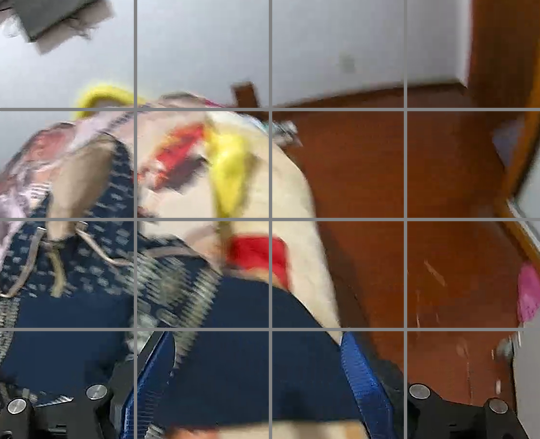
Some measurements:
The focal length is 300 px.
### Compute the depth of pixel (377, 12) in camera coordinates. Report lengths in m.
1.232 m

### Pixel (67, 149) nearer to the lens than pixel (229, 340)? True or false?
False

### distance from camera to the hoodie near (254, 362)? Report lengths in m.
0.215 m

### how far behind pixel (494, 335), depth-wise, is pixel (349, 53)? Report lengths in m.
0.750 m

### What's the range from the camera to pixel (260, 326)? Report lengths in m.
0.238 m

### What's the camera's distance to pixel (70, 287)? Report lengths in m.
0.318 m

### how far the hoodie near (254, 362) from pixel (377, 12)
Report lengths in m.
1.705 m

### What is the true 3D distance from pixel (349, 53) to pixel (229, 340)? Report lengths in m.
1.617 m

